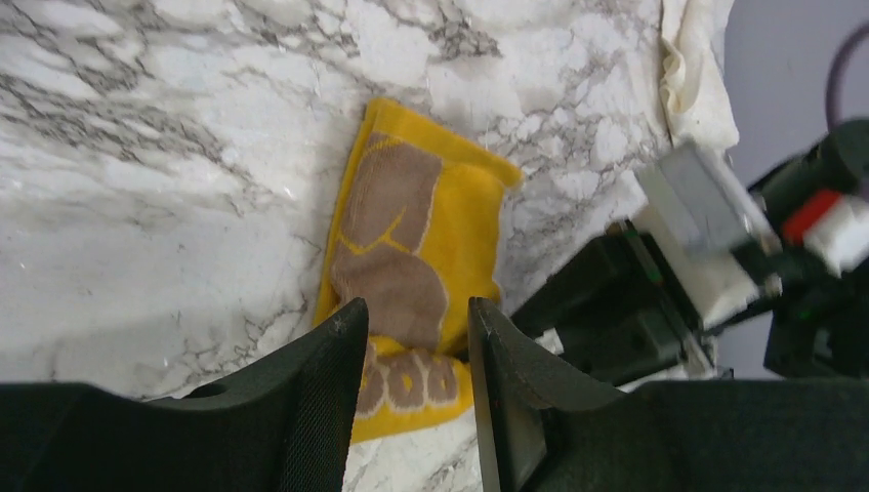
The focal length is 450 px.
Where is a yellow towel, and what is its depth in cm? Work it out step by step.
Pixel: (426, 183)
Edges: (382, 434), (440, 126)
Apparent size = √((440 − 382)² + (434 − 126)²) = 313 px
True size ≈ 15.9 cm
Depth = focal length × true size / apparent size = 450 × 15.9 / 313 = 22.9 cm
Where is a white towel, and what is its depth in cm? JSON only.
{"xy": [695, 99], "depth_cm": 48.0}
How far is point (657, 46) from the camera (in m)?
0.496
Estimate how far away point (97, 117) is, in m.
0.156
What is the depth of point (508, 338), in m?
0.104
